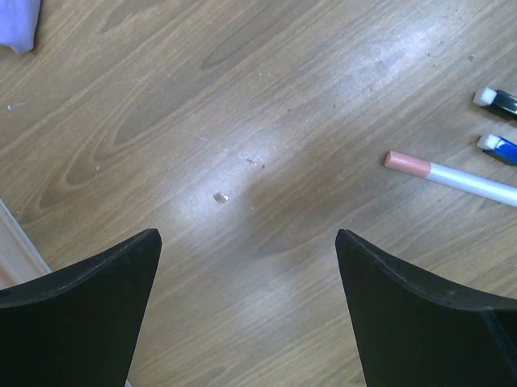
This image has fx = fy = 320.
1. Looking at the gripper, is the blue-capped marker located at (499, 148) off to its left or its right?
Right.
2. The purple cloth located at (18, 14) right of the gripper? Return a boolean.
False
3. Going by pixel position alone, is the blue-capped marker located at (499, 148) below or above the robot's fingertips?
Above.
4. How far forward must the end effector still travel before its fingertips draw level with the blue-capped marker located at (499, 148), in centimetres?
Approx. 8.4 centimetres.
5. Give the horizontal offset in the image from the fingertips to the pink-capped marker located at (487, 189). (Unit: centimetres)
17.1 centimetres to the right.
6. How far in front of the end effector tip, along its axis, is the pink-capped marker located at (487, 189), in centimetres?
Approx. 6.9 centimetres.
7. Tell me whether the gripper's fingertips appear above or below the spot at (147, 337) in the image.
Above.
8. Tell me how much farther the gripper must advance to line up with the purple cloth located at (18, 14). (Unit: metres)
Approx. 0.178 metres.
